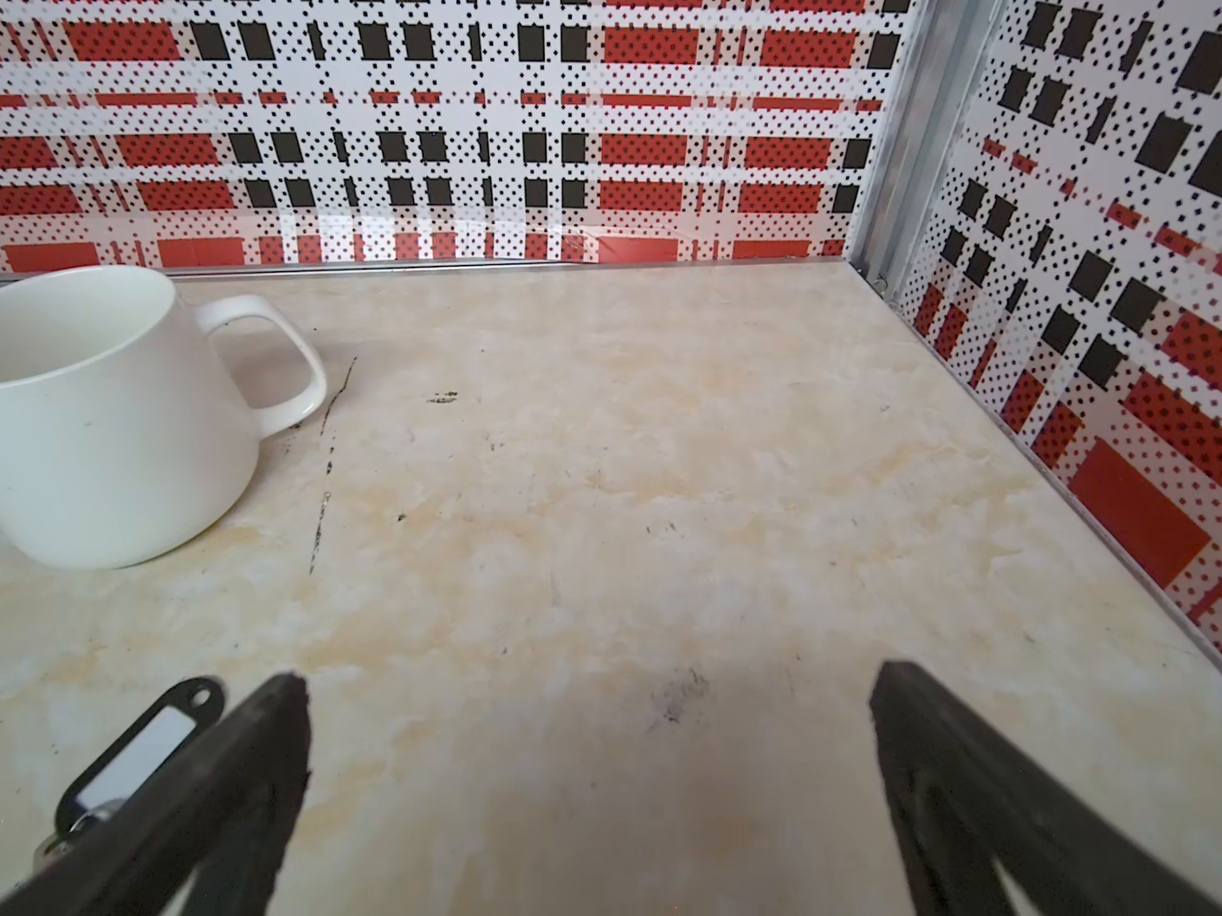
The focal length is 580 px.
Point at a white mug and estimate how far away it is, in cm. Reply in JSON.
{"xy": [93, 416], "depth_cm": 20.0}
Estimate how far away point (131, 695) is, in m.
0.200
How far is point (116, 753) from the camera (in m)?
0.186
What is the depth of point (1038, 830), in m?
0.063
